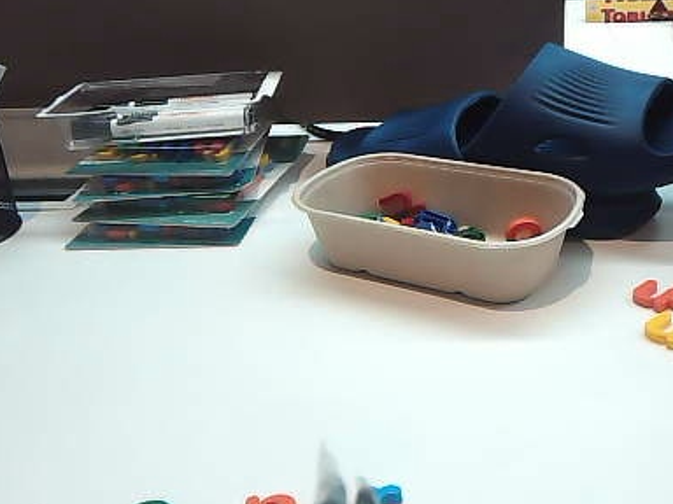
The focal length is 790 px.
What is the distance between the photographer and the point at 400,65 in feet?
2.37

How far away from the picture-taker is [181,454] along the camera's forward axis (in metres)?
0.39

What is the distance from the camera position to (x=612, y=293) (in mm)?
473

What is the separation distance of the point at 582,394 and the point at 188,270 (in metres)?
0.28

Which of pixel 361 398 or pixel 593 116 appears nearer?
pixel 361 398

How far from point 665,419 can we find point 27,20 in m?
0.66

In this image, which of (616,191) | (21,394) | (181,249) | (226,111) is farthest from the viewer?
(226,111)

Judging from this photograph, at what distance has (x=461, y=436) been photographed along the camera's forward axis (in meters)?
0.38

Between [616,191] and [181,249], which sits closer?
[616,191]

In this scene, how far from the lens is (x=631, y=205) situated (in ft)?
1.73

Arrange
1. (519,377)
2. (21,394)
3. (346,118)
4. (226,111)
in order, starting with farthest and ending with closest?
(346,118) → (226,111) → (21,394) → (519,377)

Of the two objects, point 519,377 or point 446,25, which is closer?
point 519,377

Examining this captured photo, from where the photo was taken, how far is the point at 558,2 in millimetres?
670

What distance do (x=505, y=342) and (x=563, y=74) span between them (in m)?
0.20

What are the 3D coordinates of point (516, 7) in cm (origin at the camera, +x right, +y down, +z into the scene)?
(15.8, -21.5, 67.9)

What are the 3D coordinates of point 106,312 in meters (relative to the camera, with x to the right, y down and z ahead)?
(-0.142, 0.037, 0.520)

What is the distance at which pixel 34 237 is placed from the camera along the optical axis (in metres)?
0.64

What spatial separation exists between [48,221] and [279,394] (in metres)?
0.33

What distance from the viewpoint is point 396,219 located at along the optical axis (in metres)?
0.58

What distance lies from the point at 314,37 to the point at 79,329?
0.35 meters

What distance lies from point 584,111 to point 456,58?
0.22 metres

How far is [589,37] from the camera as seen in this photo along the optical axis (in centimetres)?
108.5

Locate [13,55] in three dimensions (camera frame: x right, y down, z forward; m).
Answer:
(-0.303, -0.187, 0.779)
